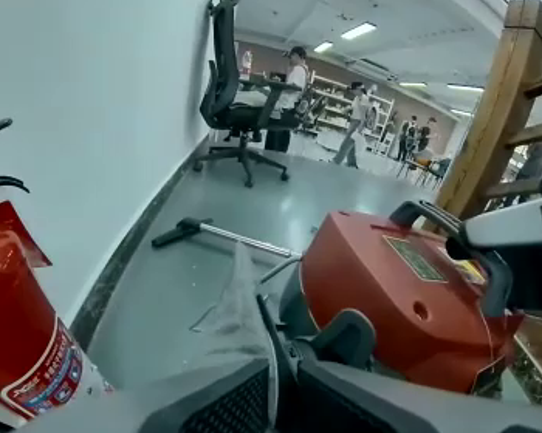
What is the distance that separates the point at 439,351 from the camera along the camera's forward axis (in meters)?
0.101

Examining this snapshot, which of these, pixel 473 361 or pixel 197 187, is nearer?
pixel 473 361

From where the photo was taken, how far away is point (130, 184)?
26.41 inches

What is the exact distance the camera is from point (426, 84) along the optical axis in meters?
4.574

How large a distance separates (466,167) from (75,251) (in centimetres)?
126.4

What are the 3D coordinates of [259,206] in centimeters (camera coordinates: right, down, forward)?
(-6.1, -5.4, 121.9)

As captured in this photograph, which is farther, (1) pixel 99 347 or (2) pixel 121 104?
(2) pixel 121 104

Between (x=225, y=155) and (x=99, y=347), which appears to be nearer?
(x=99, y=347)

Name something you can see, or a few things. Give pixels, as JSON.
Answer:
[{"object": "dust bag", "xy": [236, 300]}]

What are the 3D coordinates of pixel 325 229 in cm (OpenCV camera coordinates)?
(4.8, 1.1, 19.9)

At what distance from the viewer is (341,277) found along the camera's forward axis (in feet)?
0.506

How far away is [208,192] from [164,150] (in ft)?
1.108

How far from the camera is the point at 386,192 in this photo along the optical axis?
2.206 m

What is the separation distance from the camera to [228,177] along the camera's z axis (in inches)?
59.98

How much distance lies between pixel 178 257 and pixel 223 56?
3.659 ft

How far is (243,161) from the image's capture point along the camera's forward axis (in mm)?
1519

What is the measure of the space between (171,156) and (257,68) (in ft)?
19.067

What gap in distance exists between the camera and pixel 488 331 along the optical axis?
0.358 feet
